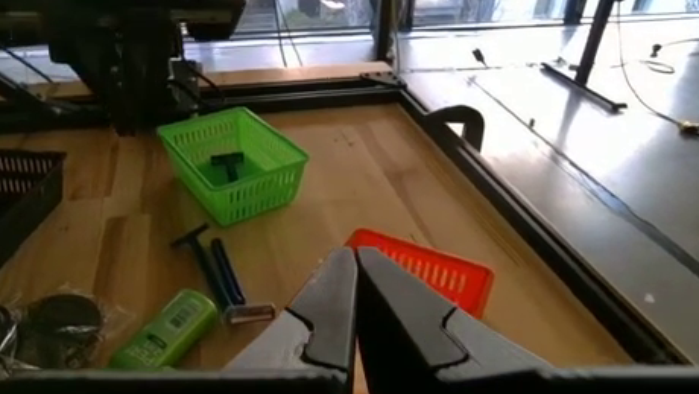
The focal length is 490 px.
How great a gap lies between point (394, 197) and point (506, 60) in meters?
3.307

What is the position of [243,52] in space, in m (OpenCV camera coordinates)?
(-0.693, -0.945, 3.140)

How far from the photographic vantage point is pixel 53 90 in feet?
2.309

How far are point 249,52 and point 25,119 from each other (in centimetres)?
267.3

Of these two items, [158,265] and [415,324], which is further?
[158,265]

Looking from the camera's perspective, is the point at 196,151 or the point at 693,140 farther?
the point at 693,140

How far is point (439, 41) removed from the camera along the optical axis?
371.0cm

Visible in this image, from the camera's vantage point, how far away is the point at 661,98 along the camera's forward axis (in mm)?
3091

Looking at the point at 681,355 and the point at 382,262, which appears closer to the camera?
the point at 382,262

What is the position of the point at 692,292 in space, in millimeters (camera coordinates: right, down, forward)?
(1121, 313, 1699)

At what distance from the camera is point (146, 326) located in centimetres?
34.7

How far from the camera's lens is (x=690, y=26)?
440.1 centimetres

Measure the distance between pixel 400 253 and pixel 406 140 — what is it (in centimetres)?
30.0

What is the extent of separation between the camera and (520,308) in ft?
1.398

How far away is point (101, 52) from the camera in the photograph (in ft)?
0.963

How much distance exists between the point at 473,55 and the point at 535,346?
342.6cm

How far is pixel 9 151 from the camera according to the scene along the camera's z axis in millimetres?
484
